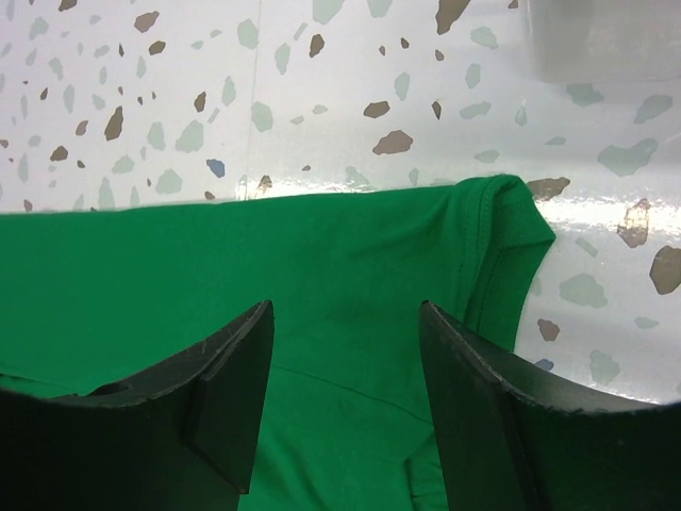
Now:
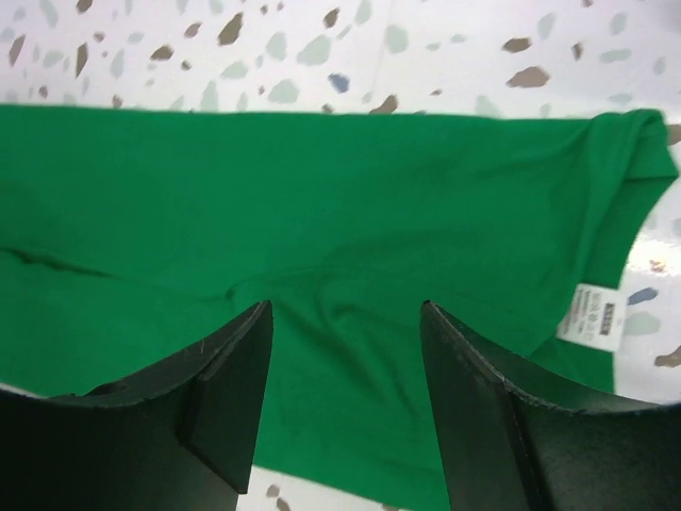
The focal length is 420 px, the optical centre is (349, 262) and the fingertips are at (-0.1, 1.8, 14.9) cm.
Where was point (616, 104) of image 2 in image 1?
[483, 163]
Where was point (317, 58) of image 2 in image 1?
[193, 144]
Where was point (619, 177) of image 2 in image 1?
[484, 247]
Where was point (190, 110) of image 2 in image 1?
[91, 208]
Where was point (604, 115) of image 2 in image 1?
[465, 182]
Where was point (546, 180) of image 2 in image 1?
[418, 255]
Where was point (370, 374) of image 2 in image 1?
[279, 470]
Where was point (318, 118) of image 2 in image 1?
[203, 208]
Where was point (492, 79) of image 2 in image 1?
[357, 148]
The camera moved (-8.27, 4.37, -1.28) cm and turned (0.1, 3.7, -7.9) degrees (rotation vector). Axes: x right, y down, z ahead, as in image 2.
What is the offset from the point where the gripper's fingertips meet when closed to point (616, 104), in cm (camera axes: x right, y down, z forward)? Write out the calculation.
In image 1: (483, 163)
Lens distortion: small
Without the rotation = (483, 163) rotated by (-0.1, -3.7, 7.9) degrees = (466, 183)
Parallax in x = 466 - 616 = -150 px
Pixels from centre = 466 - 349 = 117 px
Depth = (focal length × move right - pixels from centre × move ahead) / parallax = (420 × (-8.27) - 117 × (-1.28)) / (-150) = (-3473.4 - (-149.76)) / (-150) = -3323.64 / (-150) = 22.2 cm
Right of the camera ≈ 14.4 cm
Down from the camera ≈ -8.4 cm
From the fingertips = (right, down, depth) - fingertips = (14.4, -8.4, 22.2) - (-0.1, 1.8, 14.9) = (14.5, -10.2, 7.3) cm
Between the fingers? no
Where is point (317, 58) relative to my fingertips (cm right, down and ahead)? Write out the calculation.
In image 1: (193, 144)
Lens distortion: small
Without the rotation = (193, 144) rotated by (-0.1, -3.7, 7.9) degrees = (180, 119)
Parallax in x = 180 - 317 = -137 px
Pixels from centre = 180 - 349 = -169 px
Depth = (focal length × move right - pixels from centre × move ahead) / parallax = (420 × (-8.27) - (-169) × (-1.28)) / (-137) = (-3473.4 - 216.32) / (-137) = -3689.72 / (-137) = 26.9 cm
Right of the camera = (x - centre x) × depth / focal length = (317 - 349) × 26.9 / 420 = -2.0 cm
Down from the camera = (y - centre y) × depth / focal length = (58 - 262) × 26.9 / 420 = -13.1 cm
From the fingertips = (right, down, depth) - fingertips = (-2.0, -13.1, 26.9) - (-0.1, 1.8, 14.9) = (-1.9, -14.9, 12.0) cm
Between the fingers? no
